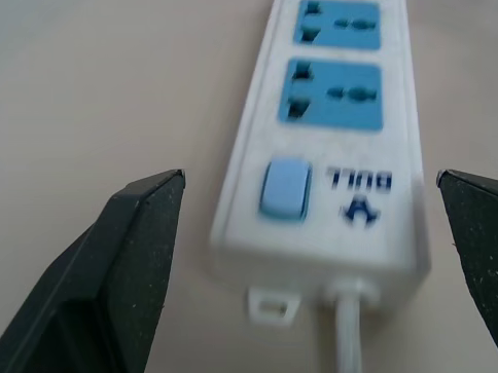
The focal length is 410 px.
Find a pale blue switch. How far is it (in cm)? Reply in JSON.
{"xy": [284, 189], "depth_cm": 10.6}
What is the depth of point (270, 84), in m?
0.137
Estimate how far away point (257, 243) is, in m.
0.100
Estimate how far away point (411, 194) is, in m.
0.108
